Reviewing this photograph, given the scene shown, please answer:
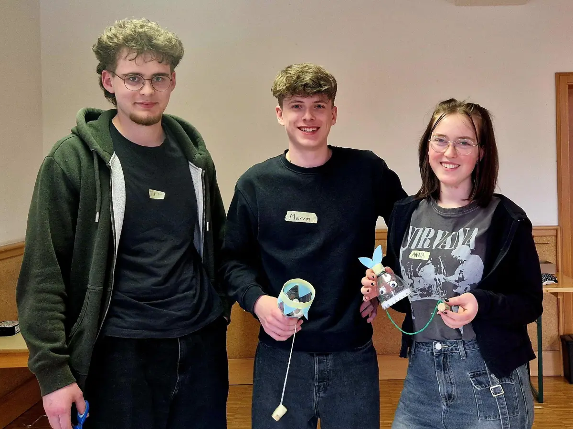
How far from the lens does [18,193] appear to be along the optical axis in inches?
148

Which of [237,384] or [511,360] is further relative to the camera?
[237,384]

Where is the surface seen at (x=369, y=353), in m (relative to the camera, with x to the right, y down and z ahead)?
(0.28, 0.47, 1.84)

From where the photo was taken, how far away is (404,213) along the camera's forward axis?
173 cm

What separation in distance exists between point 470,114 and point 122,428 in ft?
4.62

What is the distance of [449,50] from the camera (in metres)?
4.10

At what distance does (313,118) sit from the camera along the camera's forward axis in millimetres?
1812

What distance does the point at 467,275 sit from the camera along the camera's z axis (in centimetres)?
155

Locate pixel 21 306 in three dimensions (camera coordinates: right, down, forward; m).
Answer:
(-0.77, 0.27, 1.60)

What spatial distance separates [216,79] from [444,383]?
314 cm

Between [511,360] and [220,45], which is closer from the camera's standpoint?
[511,360]

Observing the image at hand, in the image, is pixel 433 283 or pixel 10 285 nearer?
pixel 433 283

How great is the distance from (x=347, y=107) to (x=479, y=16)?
1.19 metres

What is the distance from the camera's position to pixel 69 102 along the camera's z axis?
4.12m

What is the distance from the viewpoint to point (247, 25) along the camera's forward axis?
411cm

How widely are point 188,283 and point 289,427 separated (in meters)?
0.57

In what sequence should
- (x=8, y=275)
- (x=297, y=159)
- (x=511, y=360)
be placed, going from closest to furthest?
(x=511, y=360) < (x=297, y=159) < (x=8, y=275)

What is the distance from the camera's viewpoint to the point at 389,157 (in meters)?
4.16

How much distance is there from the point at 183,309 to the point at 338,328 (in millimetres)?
499

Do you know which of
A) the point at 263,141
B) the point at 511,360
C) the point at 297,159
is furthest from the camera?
the point at 263,141

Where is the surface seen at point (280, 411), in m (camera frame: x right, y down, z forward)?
(-0.02, 0.61, 1.69)

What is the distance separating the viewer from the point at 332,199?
183 centimetres

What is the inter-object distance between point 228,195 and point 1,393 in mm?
1980
